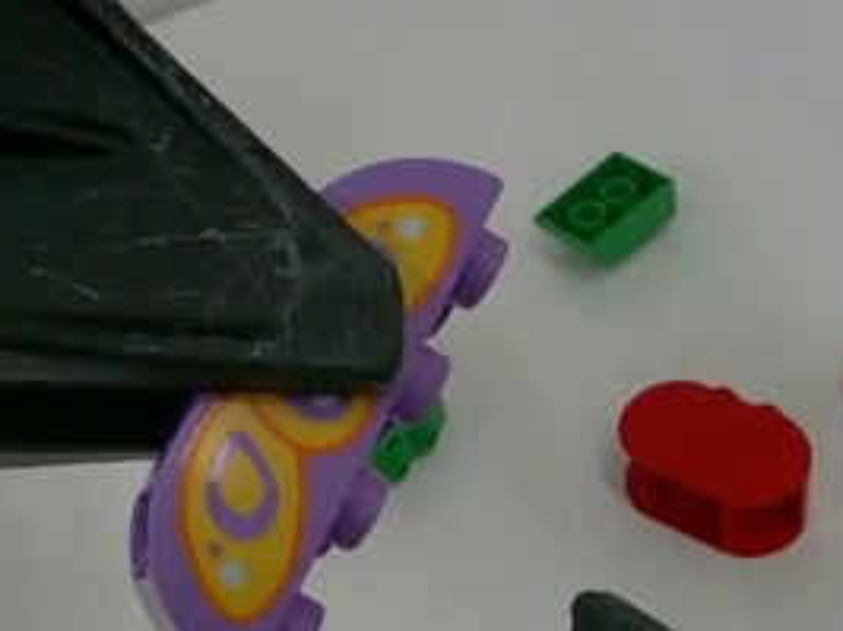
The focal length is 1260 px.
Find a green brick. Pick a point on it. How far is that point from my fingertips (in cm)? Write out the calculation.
Where the fingertips would meet: pixel (238, 628), depth ≈ 14.9 cm
Green brick: pixel (616, 204), depth ≈ 49.4 cm
Ahead = object depth - fingertip depth = 49.4 - 14.9 = 34.5 cm
Right of the fingertips ≈ 13.7 cm
Down from the fingertips ≈ -12.2 cm
Distance = √(ahead² + right² + down²) = √(34.5² + 13.7² + (-12.2)²) = 39.1 cm
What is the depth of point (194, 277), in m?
0.127
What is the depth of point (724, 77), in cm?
54.9
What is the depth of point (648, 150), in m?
0.536
